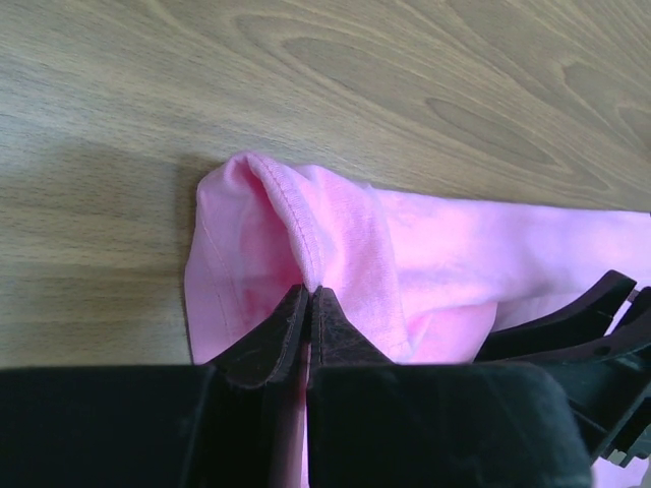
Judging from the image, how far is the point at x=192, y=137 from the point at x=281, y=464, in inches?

5.4 in

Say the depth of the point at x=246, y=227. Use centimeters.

15.9 cm

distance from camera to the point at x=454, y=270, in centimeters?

24.3 cm

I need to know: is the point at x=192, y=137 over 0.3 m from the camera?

No

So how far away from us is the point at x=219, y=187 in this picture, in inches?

6.3 in

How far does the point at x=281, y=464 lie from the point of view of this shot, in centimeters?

6.8 cm

